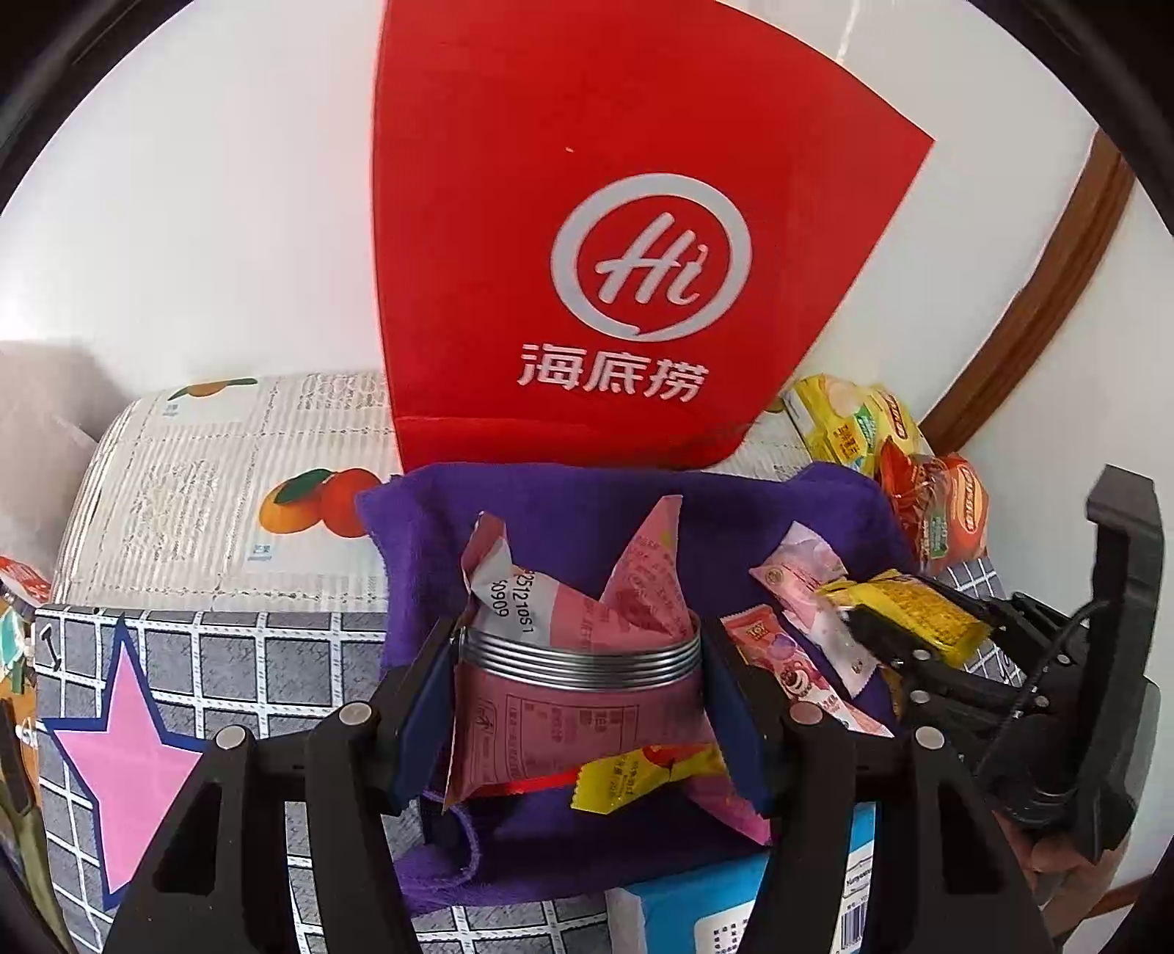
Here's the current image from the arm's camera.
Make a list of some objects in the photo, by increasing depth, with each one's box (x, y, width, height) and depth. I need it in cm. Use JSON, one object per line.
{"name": "pink snack package", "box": [445, 496, 262, 310], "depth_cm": 9.3}
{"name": "red paper bag", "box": [373, 0, 559, 470], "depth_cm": 14.9}
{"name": "pink snack package", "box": [681, 775, 89, 70], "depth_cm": 15.2}
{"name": "pink snack package", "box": [721, 605, 171, 133], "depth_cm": 24.0}
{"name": "purple cloth", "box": [358, 463, 555, 450], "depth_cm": 24.8}
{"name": "pink snack package", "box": [750, 522, 128, 175], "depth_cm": 26.9}
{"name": "red snack package", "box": [878, 440, 110, 136], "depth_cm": 29.4}

